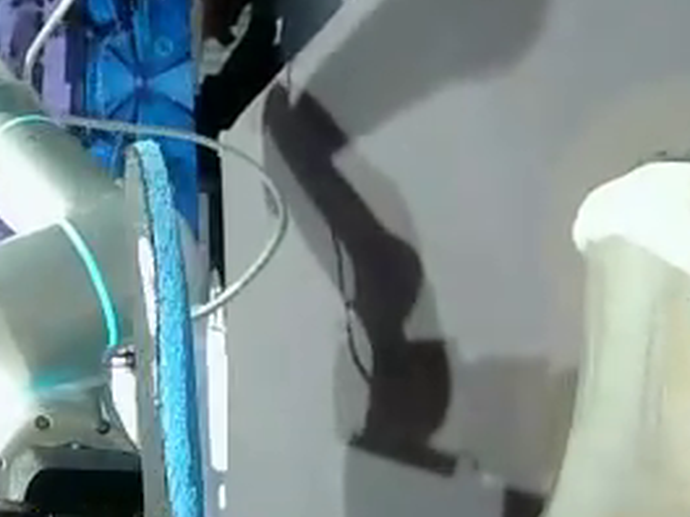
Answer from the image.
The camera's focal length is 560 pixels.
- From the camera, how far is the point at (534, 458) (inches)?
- Close to 12 inches.
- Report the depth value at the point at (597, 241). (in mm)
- I'd say 164 millimeters.
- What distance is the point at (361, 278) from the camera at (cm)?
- Estimated at 52 centimeters.
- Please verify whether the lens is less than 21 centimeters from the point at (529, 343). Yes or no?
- No
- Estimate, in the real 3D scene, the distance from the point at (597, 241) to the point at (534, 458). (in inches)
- Just about 8 inches.
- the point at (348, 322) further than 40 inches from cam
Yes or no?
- No
